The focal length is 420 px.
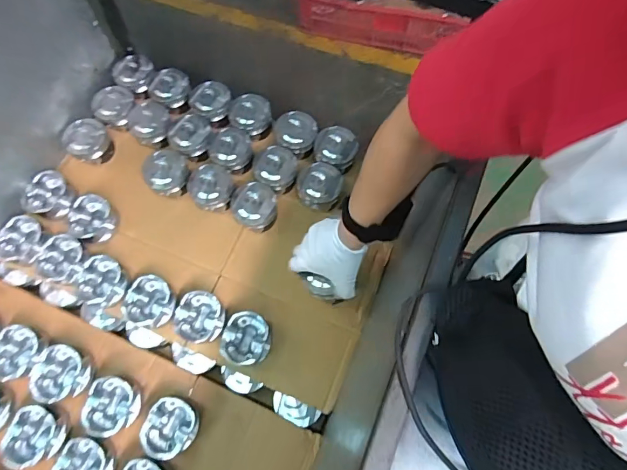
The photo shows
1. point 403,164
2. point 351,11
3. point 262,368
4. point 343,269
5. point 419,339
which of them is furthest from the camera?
point 351,11

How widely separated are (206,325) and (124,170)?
38.2 centimetres

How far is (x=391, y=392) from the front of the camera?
34.0cm

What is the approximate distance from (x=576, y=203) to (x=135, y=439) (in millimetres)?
725

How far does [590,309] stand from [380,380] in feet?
1.79

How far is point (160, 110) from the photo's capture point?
2.737 feet

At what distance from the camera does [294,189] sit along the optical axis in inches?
32.05

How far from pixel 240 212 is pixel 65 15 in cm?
46.1

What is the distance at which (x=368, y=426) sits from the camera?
2.247ft

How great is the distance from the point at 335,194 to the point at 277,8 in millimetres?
798

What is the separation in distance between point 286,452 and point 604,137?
25.60 inches

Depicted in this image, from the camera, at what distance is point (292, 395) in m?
0.71

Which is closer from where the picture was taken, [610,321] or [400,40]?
[610,321]

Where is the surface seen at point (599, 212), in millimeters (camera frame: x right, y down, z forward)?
(130, -10, 199)

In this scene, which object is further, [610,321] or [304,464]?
[304,464]

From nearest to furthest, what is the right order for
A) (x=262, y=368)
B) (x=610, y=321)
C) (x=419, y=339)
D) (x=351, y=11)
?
1. (x=610, y=321)
2. (x=419, y=339)
3. (x=262, y=368)
4. (x=351, y=11)

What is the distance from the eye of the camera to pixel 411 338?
1.176ft

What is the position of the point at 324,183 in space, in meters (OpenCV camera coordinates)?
(0.020, -0.095, 0.774)

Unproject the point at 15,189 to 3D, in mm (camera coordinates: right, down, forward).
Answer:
(-563, -85, 764)

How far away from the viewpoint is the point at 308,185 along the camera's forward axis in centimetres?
79.3

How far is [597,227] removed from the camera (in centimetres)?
19.0

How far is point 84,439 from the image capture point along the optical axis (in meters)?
0.64

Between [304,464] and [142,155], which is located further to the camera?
[142,155]
